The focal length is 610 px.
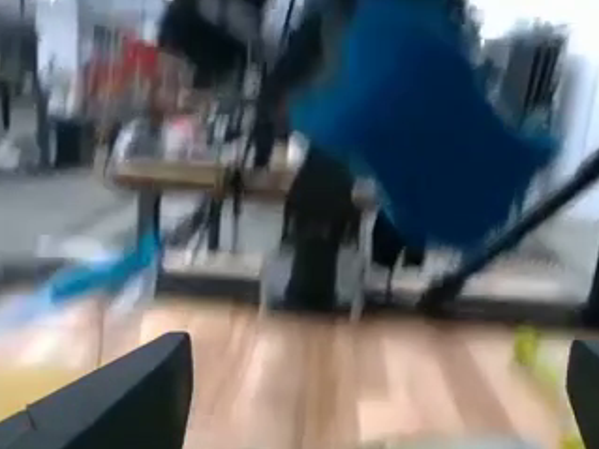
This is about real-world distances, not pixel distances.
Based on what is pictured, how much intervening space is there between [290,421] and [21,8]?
4449 mm

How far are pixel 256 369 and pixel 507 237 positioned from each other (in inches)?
14.76

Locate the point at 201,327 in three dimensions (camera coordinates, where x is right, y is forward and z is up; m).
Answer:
(-0.112, 0.711, -0.121)

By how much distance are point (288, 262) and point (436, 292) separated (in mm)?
198

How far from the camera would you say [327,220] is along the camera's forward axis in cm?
72.4

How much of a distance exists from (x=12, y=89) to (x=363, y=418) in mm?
4476

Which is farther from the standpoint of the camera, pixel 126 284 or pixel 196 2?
pixel 126 284

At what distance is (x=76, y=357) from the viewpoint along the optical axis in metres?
0.434

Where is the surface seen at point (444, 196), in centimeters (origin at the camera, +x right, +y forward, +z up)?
(6.8, 28.1, 1.3)

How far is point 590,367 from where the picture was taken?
0.097 meters

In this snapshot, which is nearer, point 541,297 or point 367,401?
point 367,401

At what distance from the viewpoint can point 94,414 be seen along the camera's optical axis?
0.073 metres

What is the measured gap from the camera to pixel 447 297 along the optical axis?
2.594 feet

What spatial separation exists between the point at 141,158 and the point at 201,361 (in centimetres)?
148.6

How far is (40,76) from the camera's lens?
14.202 ft

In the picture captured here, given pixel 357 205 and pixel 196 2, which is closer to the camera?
pixel 196 2

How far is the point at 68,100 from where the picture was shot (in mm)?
4358

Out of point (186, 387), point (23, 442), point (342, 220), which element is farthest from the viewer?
point (342, 220)

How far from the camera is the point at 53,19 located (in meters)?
4.242

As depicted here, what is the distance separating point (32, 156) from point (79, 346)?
4.416m

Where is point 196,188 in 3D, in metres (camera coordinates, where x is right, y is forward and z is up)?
(-0.314, 1.913, 0.107)

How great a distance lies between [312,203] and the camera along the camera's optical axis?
72.1cm

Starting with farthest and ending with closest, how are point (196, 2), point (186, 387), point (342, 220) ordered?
point (342, 220), point (196, 2), point (186, 387)
